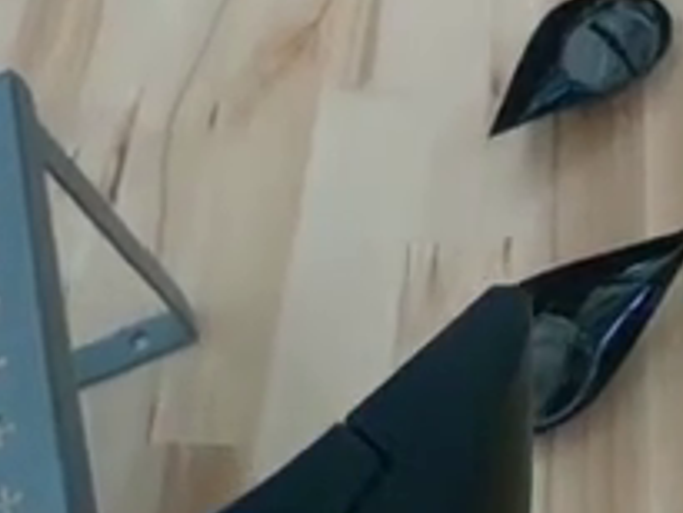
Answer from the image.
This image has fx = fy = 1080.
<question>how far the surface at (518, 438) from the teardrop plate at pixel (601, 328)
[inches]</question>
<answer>It's about 10.5 inches.</answer>
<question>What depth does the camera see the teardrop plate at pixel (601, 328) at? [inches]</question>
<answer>Approximately 13.5 inches.</answer>
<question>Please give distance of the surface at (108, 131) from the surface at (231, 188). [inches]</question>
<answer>It comes to 2.6 inches.</answer>
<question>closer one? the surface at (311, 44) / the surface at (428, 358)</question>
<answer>The surface at (428, 358) sits closer.</answer>
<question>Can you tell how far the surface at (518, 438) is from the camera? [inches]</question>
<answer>The depth is 3.4 inches.</answer>
